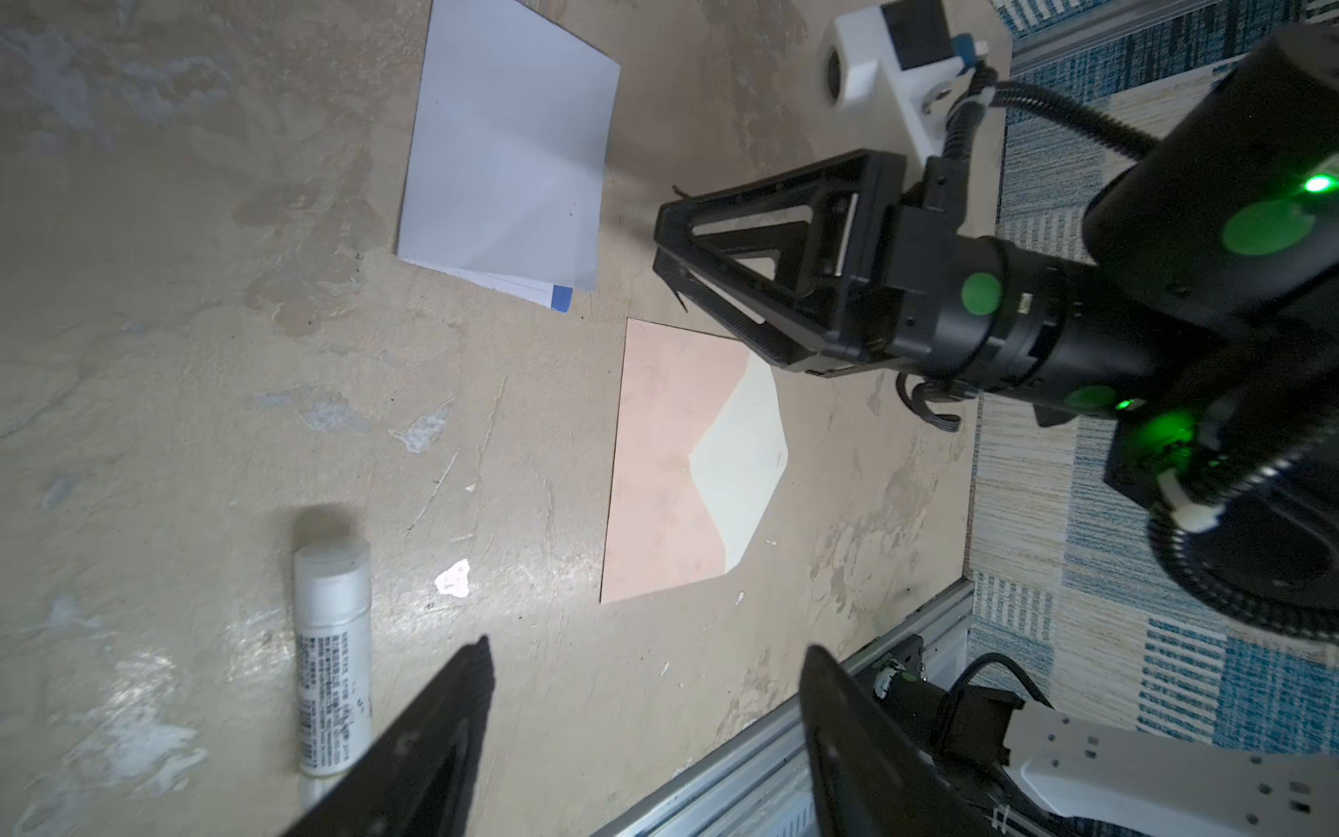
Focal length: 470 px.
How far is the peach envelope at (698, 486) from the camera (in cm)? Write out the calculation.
Actual size ~ 16.1 cm
Opposite edges: (689, 583), (712, 336)
Size in pixels = sqrt((712 - 689)**2 + (583 - 336)**2) = 248 px
Depth = focal length * actual size / size in pixels = 470 * 16.1 / 248 = 30.5 cm
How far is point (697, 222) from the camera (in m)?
0.189
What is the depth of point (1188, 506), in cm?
16.4
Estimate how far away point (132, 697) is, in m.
0.162
